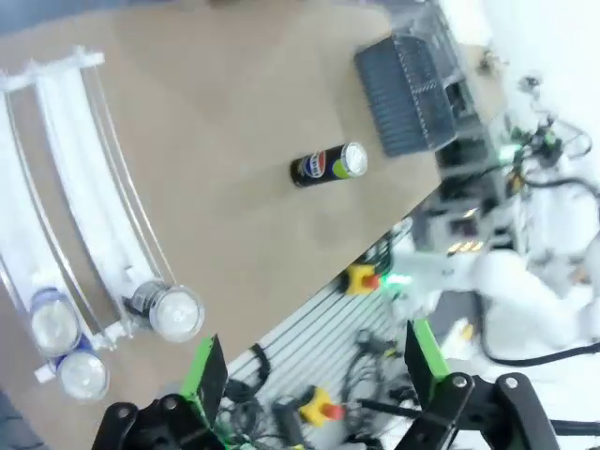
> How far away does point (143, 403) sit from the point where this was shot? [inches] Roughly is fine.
approx. 16 inches
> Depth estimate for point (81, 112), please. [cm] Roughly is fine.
approx. 37 centimetres
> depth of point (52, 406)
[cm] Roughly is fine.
approx. 32 centimetres
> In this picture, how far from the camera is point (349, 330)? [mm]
approx. 918 millimetres
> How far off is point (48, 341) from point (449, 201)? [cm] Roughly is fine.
approx. 291 centimetres
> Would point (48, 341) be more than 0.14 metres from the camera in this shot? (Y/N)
Y
